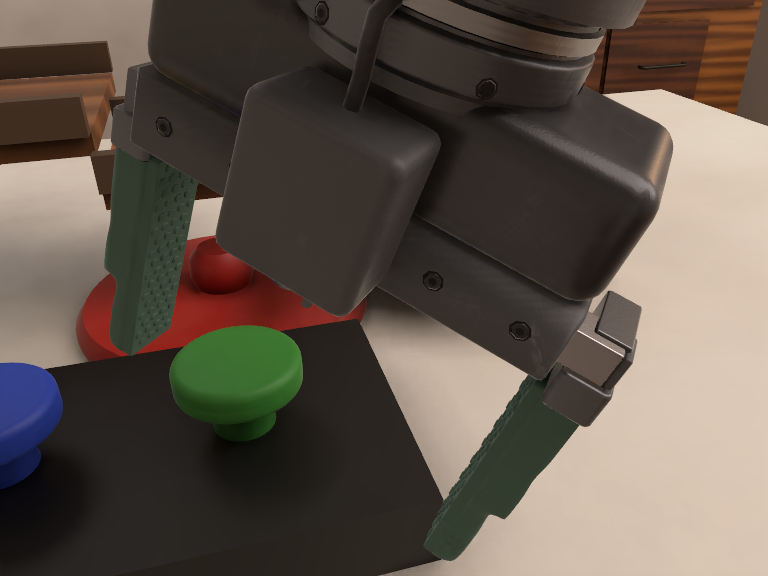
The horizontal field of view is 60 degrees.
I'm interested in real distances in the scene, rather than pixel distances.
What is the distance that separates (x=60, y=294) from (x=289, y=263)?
0.414m

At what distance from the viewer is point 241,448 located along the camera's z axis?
11.33 inches

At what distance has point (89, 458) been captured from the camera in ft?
0.931

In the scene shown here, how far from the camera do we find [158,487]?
0.269 m

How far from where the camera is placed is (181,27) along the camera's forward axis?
13.8cm

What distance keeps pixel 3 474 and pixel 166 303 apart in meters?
0.115

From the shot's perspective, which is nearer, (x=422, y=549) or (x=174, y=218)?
(x=174, y=218)

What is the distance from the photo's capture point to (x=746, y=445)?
0.334 metres

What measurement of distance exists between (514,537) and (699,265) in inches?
12.13

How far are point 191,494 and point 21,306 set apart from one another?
0.276 meters

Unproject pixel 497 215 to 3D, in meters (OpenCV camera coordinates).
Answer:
(0.022, -0.014, 0.127)

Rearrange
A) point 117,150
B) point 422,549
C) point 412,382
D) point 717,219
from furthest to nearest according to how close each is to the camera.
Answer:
point 717,219, point 412,382, point 422,549, point 117,150

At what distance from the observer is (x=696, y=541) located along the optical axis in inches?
11.18

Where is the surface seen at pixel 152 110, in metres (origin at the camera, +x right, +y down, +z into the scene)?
(-0.053, -0.040, 0.152)

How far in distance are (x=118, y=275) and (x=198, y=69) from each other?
0.085 meters

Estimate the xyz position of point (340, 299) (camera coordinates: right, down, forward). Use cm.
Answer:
(-0.8, 0.2, 12.5)

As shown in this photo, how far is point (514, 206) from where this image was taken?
4.92 inches

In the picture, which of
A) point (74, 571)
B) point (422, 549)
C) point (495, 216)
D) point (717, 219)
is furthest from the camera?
point (717, 219)

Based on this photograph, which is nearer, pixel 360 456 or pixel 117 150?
pixel 117 150

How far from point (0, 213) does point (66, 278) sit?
172 mm

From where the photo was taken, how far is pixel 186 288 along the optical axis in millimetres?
448

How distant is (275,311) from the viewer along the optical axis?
42.4cm

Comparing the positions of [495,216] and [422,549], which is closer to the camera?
[495,216]
